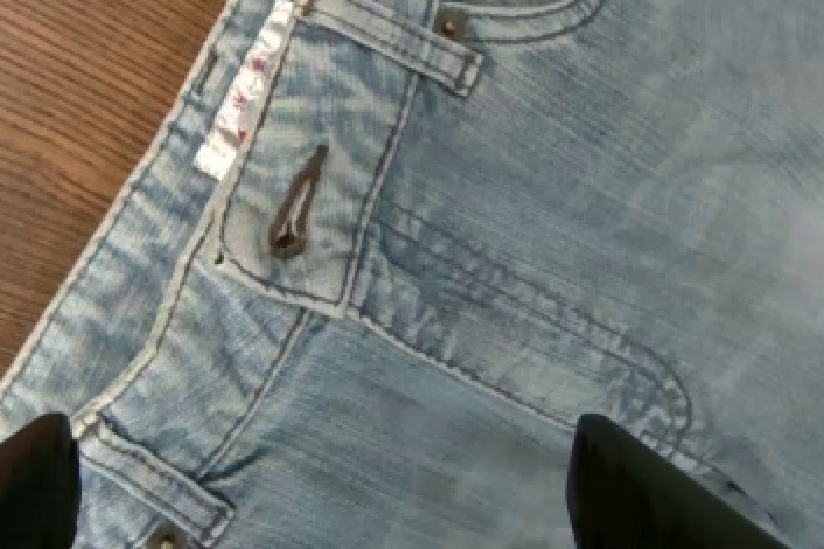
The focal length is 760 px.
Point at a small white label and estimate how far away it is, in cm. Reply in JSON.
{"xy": [239, 113], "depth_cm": 20.4}
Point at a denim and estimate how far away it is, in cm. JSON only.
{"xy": [673, 85], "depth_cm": 23.8}
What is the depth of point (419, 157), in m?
0.216
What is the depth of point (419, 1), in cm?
21.0
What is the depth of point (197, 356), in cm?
20.6
